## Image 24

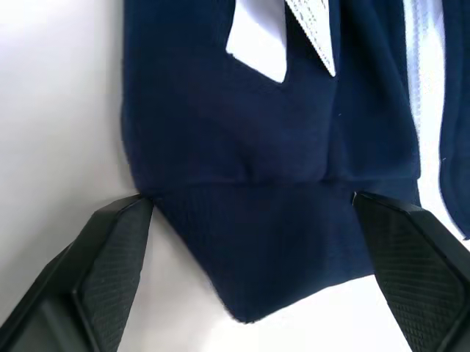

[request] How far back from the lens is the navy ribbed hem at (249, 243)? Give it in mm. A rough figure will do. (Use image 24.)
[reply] 102 mm
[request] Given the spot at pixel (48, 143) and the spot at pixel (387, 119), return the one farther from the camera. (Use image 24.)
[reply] the spot at pixel (387, 119)
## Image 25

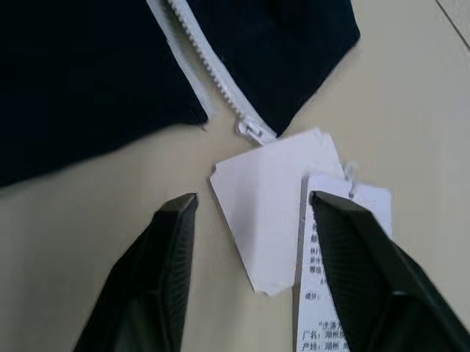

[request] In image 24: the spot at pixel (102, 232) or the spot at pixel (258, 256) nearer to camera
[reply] the spot at pixel (102, 232)
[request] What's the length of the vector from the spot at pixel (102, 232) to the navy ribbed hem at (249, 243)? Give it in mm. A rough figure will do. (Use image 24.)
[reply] 52 mm
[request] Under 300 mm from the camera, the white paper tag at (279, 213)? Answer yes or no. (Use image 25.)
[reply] yes
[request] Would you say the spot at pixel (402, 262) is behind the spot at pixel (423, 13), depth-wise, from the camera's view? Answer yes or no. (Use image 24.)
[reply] no
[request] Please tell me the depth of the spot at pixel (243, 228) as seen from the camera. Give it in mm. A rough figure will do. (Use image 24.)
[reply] 102 mm
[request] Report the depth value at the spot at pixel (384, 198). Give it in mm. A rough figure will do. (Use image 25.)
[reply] 167 mm
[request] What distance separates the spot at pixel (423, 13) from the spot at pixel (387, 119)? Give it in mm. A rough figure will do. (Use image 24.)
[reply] 73 mm
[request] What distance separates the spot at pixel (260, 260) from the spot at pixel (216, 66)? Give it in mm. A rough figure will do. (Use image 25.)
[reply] 99 mm
